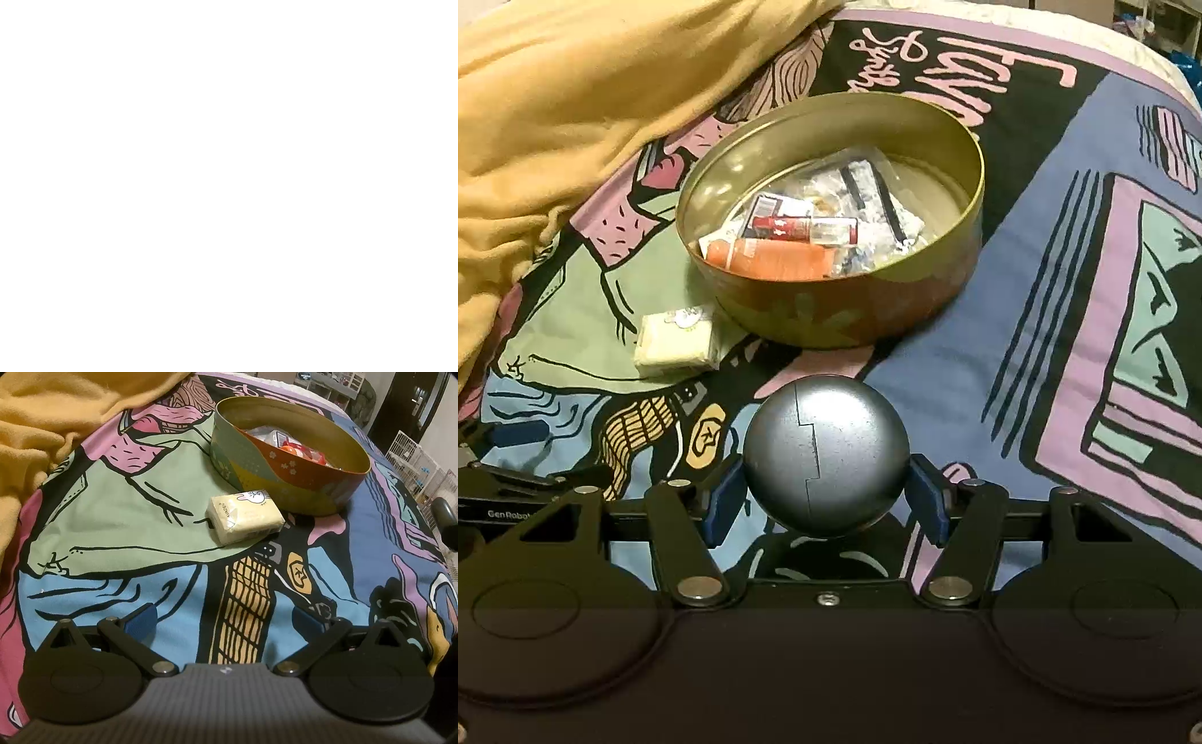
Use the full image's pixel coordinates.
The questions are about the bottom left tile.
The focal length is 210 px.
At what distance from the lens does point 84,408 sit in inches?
8.92

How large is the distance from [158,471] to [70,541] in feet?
0.481

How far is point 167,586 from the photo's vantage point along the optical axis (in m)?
0.177

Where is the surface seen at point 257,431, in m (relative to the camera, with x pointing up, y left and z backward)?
(0.250, -0.063, -0.378)

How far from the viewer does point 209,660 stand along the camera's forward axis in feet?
0.509

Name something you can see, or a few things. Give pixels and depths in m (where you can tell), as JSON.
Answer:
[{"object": "pale yellow tissue pack", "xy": [244, 516], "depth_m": 0.217}, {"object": "grey ball", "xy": [443, 509]}]

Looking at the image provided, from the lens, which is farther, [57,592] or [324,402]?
[324,402]

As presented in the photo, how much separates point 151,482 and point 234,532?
0.433 ft

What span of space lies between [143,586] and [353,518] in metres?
0.307

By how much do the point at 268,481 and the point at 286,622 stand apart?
0.540ft

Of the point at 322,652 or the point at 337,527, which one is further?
the point at 337,527

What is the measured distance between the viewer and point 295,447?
254 millimetres

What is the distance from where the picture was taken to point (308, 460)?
0.681 ft

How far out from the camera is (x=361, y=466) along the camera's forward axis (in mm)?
294

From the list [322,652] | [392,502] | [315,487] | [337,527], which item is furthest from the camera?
[392,502]

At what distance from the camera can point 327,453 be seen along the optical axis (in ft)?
1.249

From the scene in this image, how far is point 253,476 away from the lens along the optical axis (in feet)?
0.830

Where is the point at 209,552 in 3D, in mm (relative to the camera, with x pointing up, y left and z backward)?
(1, 17, -217)
